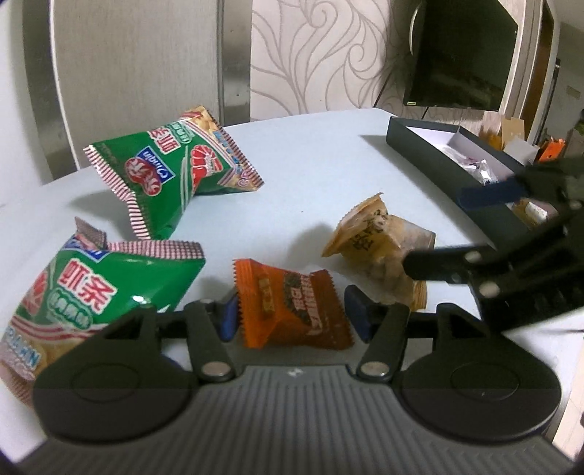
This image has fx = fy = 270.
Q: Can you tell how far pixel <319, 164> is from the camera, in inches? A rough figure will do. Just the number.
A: 13
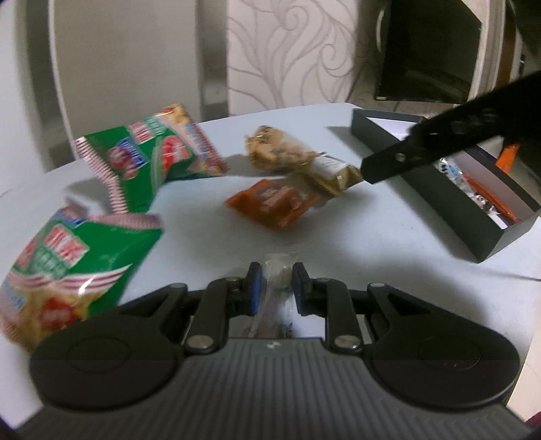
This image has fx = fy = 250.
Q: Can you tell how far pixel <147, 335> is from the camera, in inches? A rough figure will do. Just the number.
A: 2
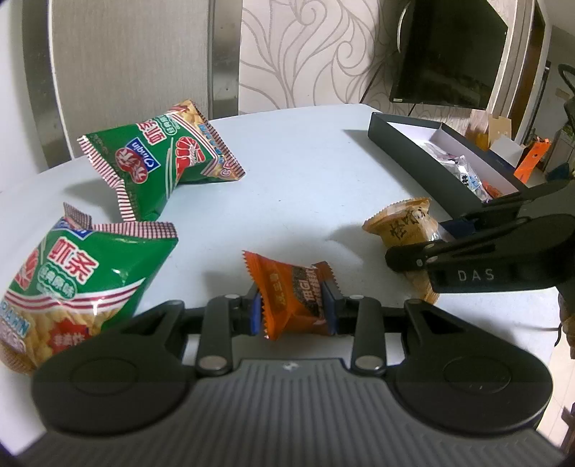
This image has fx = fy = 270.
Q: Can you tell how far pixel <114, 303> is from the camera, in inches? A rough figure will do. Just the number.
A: 4
